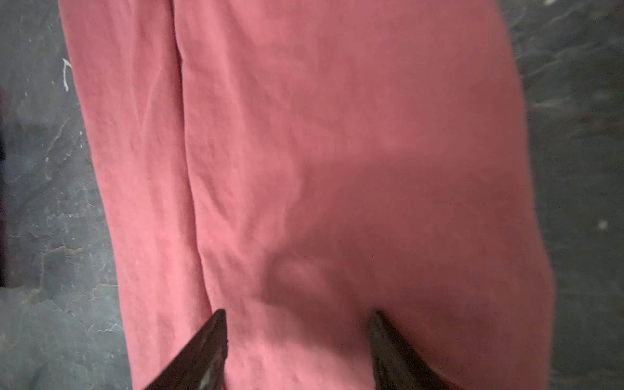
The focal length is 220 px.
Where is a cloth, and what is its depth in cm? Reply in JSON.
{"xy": [308, 137], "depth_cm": 9.9}
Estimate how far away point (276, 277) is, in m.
0.110
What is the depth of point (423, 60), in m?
0.084
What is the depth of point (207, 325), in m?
0.081
